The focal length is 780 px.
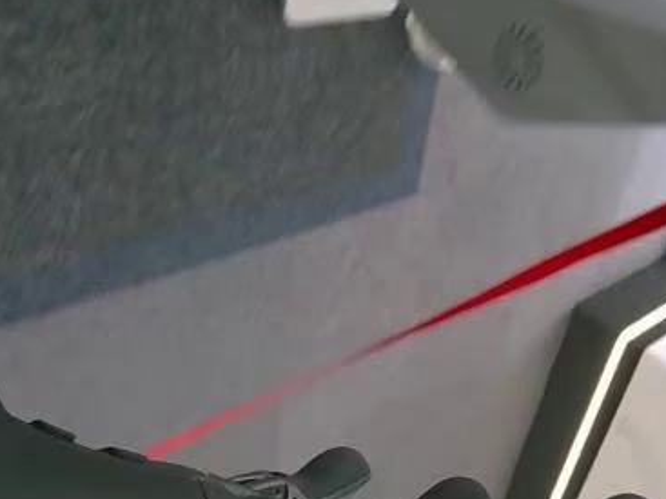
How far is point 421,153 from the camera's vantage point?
2.038 m

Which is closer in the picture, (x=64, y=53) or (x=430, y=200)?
(x=64, y=53)

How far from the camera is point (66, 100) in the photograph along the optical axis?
1.372m

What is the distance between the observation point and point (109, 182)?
149.9 centimetres

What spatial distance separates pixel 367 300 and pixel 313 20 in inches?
33.66

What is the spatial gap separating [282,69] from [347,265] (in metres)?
0.610

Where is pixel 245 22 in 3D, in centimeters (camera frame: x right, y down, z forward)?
(-15.6, -41.8, 152.0)

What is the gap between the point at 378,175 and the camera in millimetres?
1970

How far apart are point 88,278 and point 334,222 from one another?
624 mm

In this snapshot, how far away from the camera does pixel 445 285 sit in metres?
2.417

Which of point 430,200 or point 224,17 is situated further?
point 430,200

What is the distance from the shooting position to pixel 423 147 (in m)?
2.035

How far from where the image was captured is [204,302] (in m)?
1.807

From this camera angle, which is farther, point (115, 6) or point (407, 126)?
point (407, 126)

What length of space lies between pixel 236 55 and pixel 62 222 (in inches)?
17.62

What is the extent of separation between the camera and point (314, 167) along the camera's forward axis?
1816 millimetres

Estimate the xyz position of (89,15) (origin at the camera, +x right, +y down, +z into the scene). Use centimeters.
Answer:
(-38.3, -37.1, 132.9)

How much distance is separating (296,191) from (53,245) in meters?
0.554

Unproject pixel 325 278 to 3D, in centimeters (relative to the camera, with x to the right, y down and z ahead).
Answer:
(-1.3, 7.8, 203.1)

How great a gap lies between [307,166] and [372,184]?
22.9cm

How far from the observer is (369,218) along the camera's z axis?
79.98 inches
